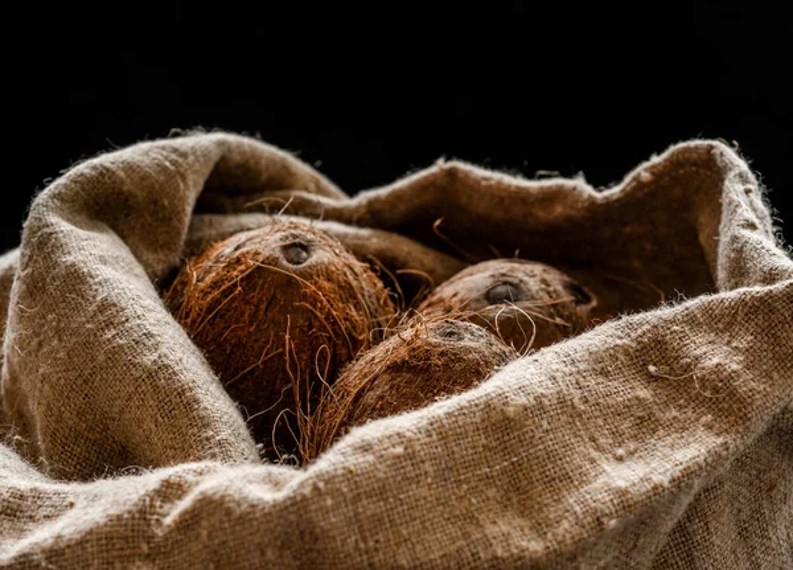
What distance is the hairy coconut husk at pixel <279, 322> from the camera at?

0.749 meters.

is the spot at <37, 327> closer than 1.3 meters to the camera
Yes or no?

Yes.

